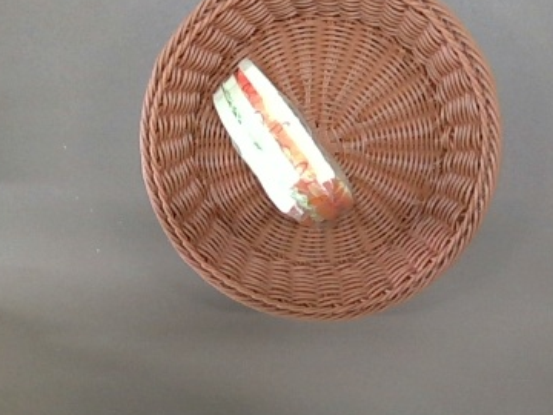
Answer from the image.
Question: Work out how far the spot at pixel <401, 195> is from the camera's viewpoint. Use centimetres. Roughly is fine. Spell it out.
Answer: fifty-three centimetres

Question: Give the pixel coordinates of the sandwich.
Answer: <281, 154>

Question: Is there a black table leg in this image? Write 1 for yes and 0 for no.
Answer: 0

Question: camera to the spot at pixel <526, 412> distance pls
Use centimetres. Roughly is fine. Spell it out.
Answer: fifty-eight centimetres

